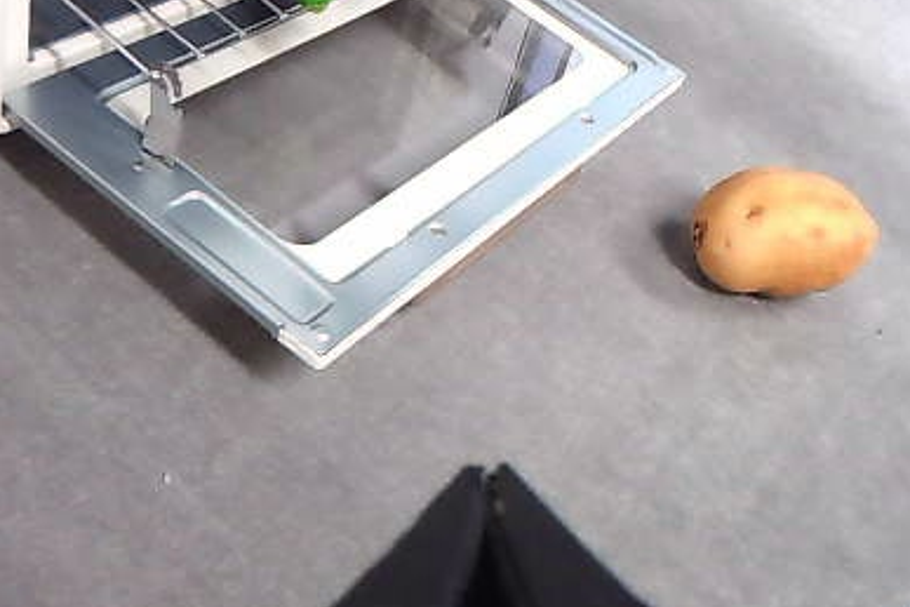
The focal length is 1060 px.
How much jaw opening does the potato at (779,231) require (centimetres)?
About 6.1 cm.
